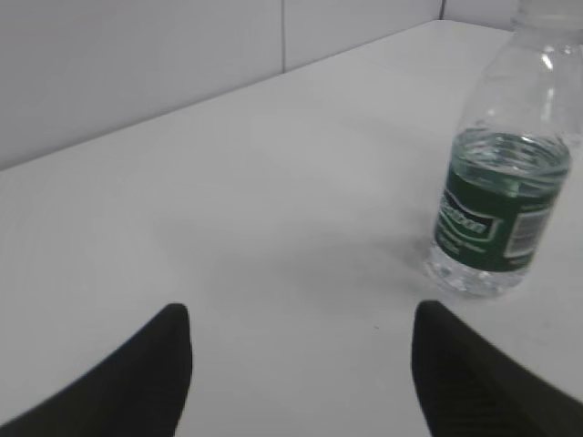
**Along the viewing direction, how far away is the spot at pixel (348, 283) (centimeters)?**
approximately 29.4 cm

**What distance separates the spot at pixel (120, 343) from the spot at pixel (348, 283) (centimeters)?**
approximately 14.2 cm

**Do you think the spot at pixel (509, 388) or the spot at pixel (255, 376) is closer to the camera?**
the spot at pixel (509, 388)

**Depth-wise, which is further back, the spot at pixel (360, 169) or the spot at pixel (570, 129)?**
the spot at pixel (360, 169)

**Checking: how far is the spot at pixel (120, 343) from my camera right now (centimeters)?**
approximately 25.8 cm

**depth of the spot at pixel (520, 350)
In centimeters, please.**
approximately 25.1 cm

